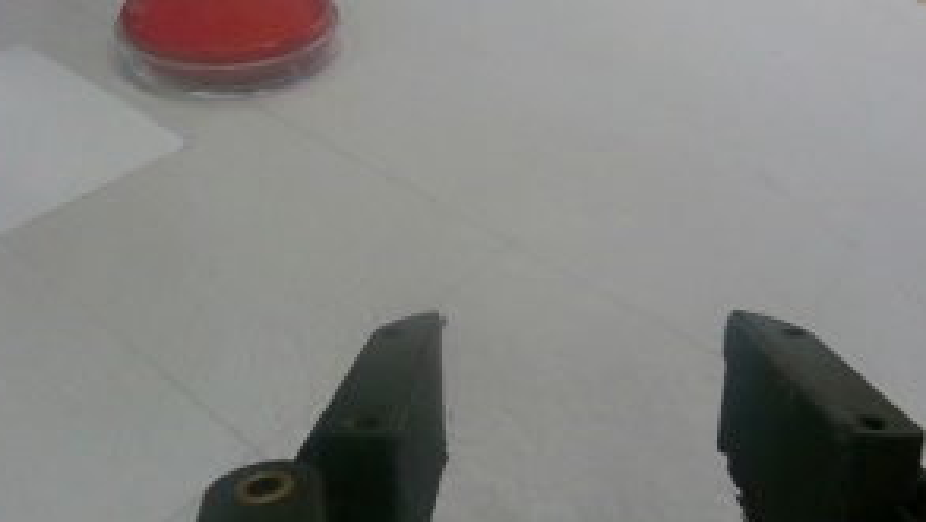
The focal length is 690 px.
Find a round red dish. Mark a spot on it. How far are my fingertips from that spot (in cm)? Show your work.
Where the fingertips would meet: at (578, 368), depth ≈ 11.2 cm
Round red dish: at (225, 26), depth ≈ 25.1 cm
Ahead = object depth - fingertip depth = 25.1 - 11.2 = 13.9 cm
Right of the fingertips ≈ -11.8 cm
Down from the fingertips ≈ -11.7 cm
Straight-line distance = √(ahead² + right² + down²) = √(13.9² + (-11.8)² + (-11.7)²) = 21.7 cm
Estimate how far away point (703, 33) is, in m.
0.307
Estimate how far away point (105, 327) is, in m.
0.168
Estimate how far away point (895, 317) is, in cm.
19.4
